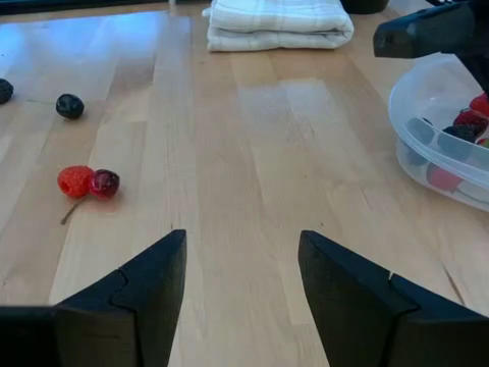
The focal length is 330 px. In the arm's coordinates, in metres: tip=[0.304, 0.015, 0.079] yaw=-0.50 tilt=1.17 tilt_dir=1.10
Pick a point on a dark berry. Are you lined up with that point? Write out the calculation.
Dark berry: pixel (70, 106)
Spot straight below the gripper: (245, 348)
Error right in the image ≈ -0.154 m
Error up in the image ≈ 0.215 m
Image right, in the arm's axes = (cos(yaw), sin(yaw)) = (cos(-0.50), sin(-0.50)) = (0.878, -0.479)
Image up, in the arm's axes = (-sin(yaw), cos(yaw)) = (0.479, 0.878)
Move = error right × image right + error up × image up = -0.154 × (0.878, -0.479) + 0.215 × (0.479, 0.878) = (-0.032, 0.263) m
Target = tip + move = (0.304, 0.015) + (-0.032, 0.263) = (0.272, 0.278) m
Distance to move = √((-0.032)² + 0.263²) = 0.265 m
Lined up (within 0.02 m)? 0.265 ≥ 0.02, so no
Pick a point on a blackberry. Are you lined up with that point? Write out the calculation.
Blackberry: pixel (0, 88)
Spot straight below the gripper: (245, 348)
Error right in the image ≈ -0.242 m
Error up in the image ≈ 0.256 m
Image right, in the arm's axes = (cos(yaw), sin(yaw)) = (cos(-0.50), sin(-0.50)) = (0.878, -0.479)
Image up, in the arm's axes = (-sin(yaw), cos(yaw)) = (0.479, 0.878)
Move = error right × image right + error up × image up = -0.242 × (0.878, -0.479) + 0.256 × (0.479, 0.878) = (-0.090, 0.341) m
Target = tip + move = (0.304, 0.015) + (-0.090, 0.341) = (0.214, 0.356) m
Distance to move = √((-0.090)² + 0.341²) = 0.353 m
Lined up (within 0.02 m)? 0.353 ≥ 0.02, so no
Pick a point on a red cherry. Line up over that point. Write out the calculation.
Red cherry: pixel (104, 181)
Spot straight below the gripper: (245, 348)
Error right in the image ≈ -0.095 m
Error up in the image ≈ 0.110 m
Image right, in the arm's axes = (cos(yaw), sin(yaw)) = (cos(-0.50), sin(-0.50)) = (0.878, -0.479)
Image up, in the arm's axes = (-sin(yaw), cos(yaw)) = (0.479, 0.878)
Move = error right × image right + error up × image up = -0.095 × (0.878, -0.479) + 0.110 × (0.479, 0.878) = (-0.031, 0.142) m
Target = tip + move = (0.304, 0.015) + (-0.031, 0.142) = (0.273, 0.157) m
Distance to move = √((-0.031)² + 0.142²) = 0.145 m
Lined up to begin with (within 0.02 m)? 0.145 ≥ 0.02, so no
